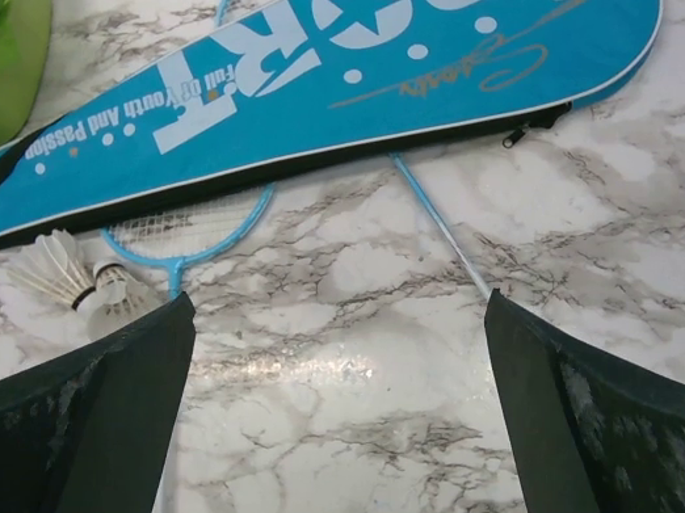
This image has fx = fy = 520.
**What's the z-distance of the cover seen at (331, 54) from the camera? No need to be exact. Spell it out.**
Eighteen inches.

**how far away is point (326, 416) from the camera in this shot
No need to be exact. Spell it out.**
Sixteen inches.

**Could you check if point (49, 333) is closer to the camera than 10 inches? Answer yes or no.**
No.

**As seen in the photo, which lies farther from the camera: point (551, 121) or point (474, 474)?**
Point (551, 121).

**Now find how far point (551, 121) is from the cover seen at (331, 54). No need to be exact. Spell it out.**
Eight inches.

